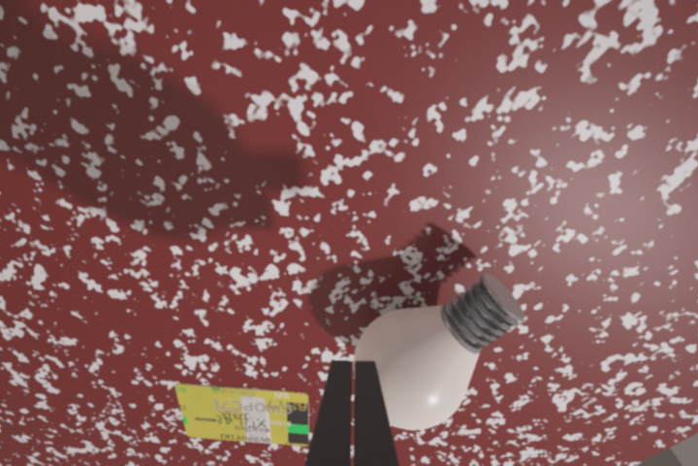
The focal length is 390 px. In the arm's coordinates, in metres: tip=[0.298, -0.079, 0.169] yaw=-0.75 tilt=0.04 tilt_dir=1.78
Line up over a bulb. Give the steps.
Bulb: pixel (435, 350)
Where the gripper would land: (359, 266)
Error right in the image ≈ 0.034 m
Error up in the image ≈ -0.013 m
Image right, in the arm's axes = (cos(yaw), sin(yaw)) = (cos(-0.75), sin(-0.75)) = (0.732, -0.682)
Image up, in the arm's axes = (-sin(yaw), cos(yaw)) = (0.682, 0.732)
Move = error right × image right + error up × image up = 0.034 × (0.732, -0.682) + (-0.013) × (0.682, 0.732) = (0.016, -0.033) m
New position = tip + move = (0.298, -0.079) + (0.016, -0.033) = (0.314, -0.112) m
Distance to move = √(0.016² + (-0.033)²) = 0.037 m
Lined up to begin with (within 0.02 m)? 0.037 ≥ 0.02, so no
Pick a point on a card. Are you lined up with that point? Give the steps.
Card: pixel (244, 414)
Where the gripper would land: (359, 266)
Error right in the image ≈ -0.075 m
Error up in the image ≈ -0.119 m
Image right, in the arm's axes = (cos(yaw), sin(yaw)) = (cos(-0.75), sin(-0.75)) = (0.732, -0.682)
Image up, in the arm's axes = (-sin(yaw), cos(yaw)) = (0.682, 0.732)
Move = error right × image right + error up × image up = -0.075 × (0.732, -0.682) + (-0.119) × (0.682, 0.732) = (-0.136, -0.036) m
New position = tip + move = (0.298, -0.079) + (-0.136, -0.036) = (0.162, -0.115) m
Distance to move = √((-0.136)² + (-0.036)²) = 0.141 m
Lined up (within 0.02 m)? 0.141 ≥ 0.02, so no
